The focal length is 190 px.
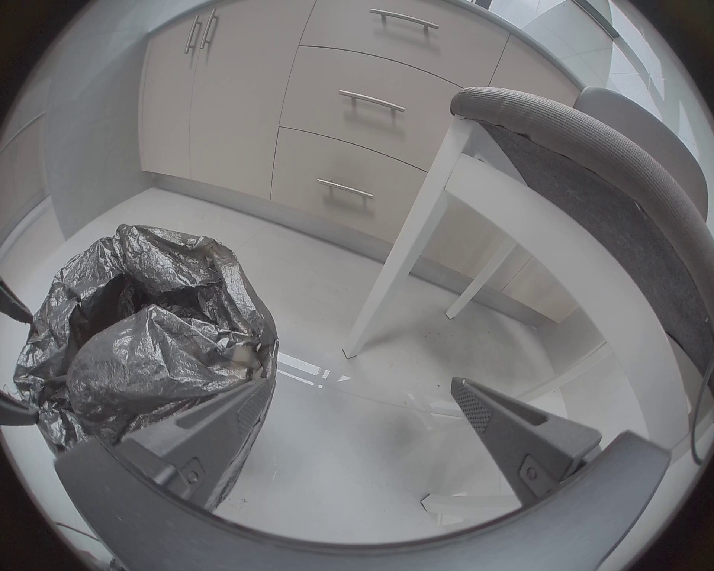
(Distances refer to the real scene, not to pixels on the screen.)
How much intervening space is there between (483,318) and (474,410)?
0.725 metres

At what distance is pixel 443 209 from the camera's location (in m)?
0.184

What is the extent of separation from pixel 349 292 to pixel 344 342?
15.7 cm

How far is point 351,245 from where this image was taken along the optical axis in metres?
0.667

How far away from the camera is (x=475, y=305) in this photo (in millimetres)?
688

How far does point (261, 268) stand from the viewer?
1.596ft

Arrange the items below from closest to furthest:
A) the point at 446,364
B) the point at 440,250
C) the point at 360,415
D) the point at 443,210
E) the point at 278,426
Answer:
the point at 443,210, the point at 278,426, the point at 360,415, the point at 446,364, the point at 440,250

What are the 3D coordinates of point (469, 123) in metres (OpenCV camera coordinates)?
(0.098, -0.142, 0.122)

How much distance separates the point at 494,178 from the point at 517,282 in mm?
622

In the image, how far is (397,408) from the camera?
0.338 m

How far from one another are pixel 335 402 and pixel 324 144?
0.581m

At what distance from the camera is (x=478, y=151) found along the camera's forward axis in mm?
143

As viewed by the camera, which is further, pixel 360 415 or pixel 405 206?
pixel 405 206

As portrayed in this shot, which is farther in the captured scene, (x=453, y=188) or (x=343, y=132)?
(x=343, y=132)

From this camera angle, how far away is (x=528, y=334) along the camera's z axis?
2.249ft

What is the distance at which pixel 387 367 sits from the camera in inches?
15.77

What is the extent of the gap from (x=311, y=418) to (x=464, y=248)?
0.575 meters

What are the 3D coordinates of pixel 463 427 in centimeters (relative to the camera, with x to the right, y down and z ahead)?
(23.7, 31.6, 33.4)

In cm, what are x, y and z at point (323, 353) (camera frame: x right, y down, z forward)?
(-6.9, 13.9, 37.9)

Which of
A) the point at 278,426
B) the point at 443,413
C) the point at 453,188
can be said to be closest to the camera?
the point at 453,188

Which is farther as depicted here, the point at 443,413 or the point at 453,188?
the point at 443,413

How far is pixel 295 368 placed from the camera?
338mm
